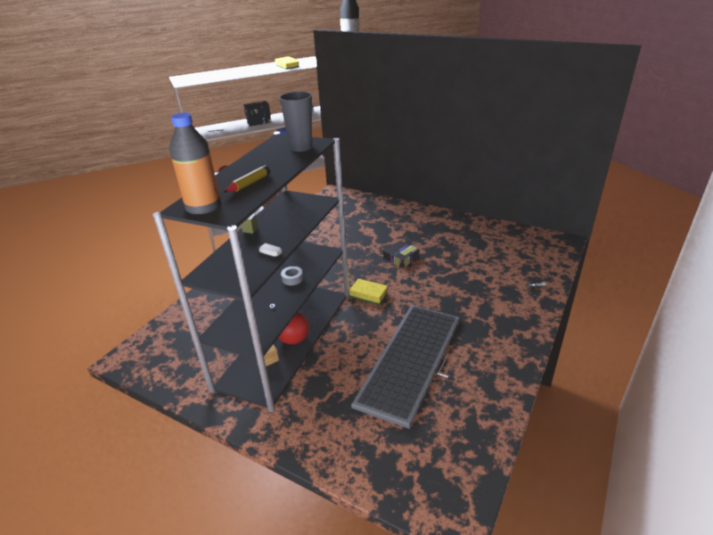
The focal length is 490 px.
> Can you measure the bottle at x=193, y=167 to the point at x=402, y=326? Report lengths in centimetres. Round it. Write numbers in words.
sixty-five centimetres
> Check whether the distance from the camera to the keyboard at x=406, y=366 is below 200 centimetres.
yes
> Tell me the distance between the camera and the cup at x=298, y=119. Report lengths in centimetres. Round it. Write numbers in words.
one hundred centimetres
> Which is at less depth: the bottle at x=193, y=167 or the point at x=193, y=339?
the bottle at x=193, y=167
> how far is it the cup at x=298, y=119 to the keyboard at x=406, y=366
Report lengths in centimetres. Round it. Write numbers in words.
fifty-nine centimetres
